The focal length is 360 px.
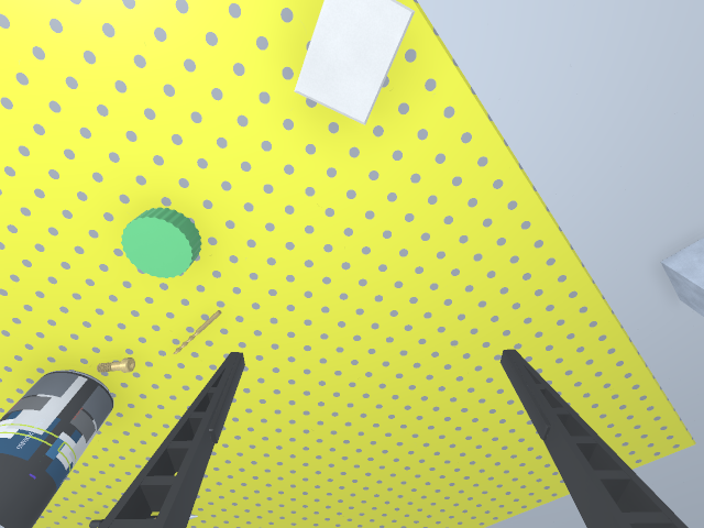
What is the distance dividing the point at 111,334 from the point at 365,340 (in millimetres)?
215

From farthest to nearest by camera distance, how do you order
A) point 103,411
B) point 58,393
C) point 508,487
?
point 508,487
point 103,411
point 58,393

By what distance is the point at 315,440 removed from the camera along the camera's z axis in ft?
1.232

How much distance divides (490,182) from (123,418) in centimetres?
39.8

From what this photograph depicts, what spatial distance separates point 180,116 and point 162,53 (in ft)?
0.110

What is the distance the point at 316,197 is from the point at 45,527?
56.5 cm

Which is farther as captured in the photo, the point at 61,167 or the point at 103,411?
the point at 103,411

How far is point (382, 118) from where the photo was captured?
223 millimetres

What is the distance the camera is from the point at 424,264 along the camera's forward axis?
27.4cm

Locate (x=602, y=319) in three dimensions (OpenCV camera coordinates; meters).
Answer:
(0.209, 0.046, 0.301)

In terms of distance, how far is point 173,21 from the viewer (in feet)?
0.649

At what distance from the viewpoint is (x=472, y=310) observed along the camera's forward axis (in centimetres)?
29.5

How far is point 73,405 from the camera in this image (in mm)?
299

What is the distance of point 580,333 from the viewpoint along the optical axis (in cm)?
30.8

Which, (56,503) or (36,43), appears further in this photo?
(56,503)

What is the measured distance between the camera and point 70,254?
267 mm

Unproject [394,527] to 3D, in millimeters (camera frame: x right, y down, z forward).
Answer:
(54, 338, 462)
